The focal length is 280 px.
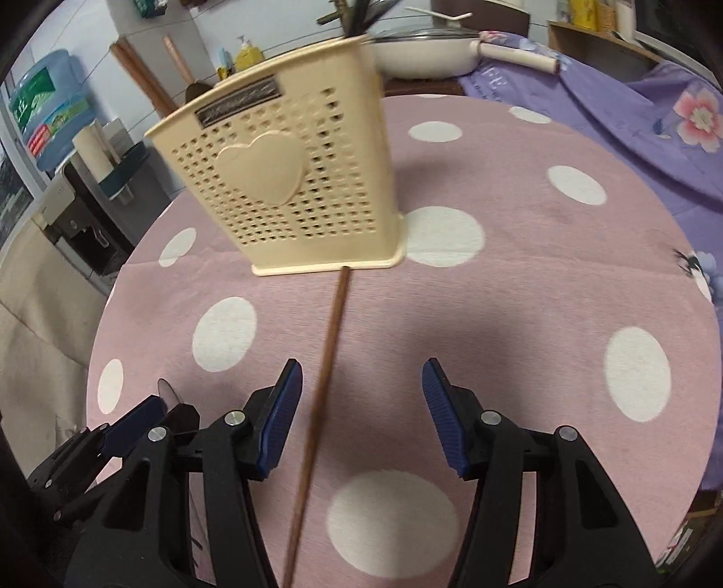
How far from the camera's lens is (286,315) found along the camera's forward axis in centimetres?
20.3

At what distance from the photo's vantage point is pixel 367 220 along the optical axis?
0.569ft

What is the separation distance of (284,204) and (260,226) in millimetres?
34

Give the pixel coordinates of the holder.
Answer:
[289, 190]

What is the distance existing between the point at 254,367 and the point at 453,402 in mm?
147

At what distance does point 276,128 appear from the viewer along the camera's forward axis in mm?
118

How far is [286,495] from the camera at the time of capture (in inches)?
5.04

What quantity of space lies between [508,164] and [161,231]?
497 millimetres

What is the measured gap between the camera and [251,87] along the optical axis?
9.7 cm

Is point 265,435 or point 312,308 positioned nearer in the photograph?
point 265,435

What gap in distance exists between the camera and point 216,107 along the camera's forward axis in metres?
0.105

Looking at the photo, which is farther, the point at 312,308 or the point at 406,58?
the point at 406,58

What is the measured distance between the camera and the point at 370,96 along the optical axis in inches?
4.18

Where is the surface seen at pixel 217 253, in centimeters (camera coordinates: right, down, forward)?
(-15.6, -4.1, 27.1)

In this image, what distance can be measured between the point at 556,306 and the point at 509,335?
0.143 feet

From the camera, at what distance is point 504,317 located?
16.2 centimetres

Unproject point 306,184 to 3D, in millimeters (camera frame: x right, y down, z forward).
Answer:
(-31, -62, 150)

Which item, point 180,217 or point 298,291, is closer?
point 298,291

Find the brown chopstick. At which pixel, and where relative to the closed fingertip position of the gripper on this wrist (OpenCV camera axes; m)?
(322, 394), offset (-0.025, 0.026, 0.032)

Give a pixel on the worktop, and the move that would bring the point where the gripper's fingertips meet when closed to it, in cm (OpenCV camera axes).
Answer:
(520, 290), offset (10.8, -3.8, 3.9)
